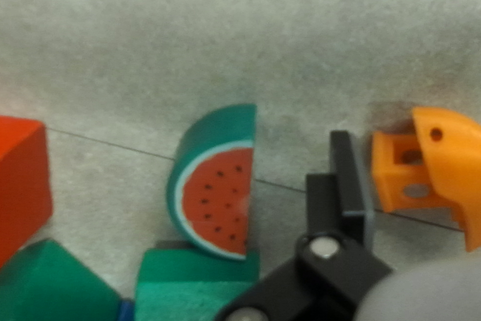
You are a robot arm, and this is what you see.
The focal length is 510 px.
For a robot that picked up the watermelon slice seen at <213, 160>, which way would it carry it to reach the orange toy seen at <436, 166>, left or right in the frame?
right

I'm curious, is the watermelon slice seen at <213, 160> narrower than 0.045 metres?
yep

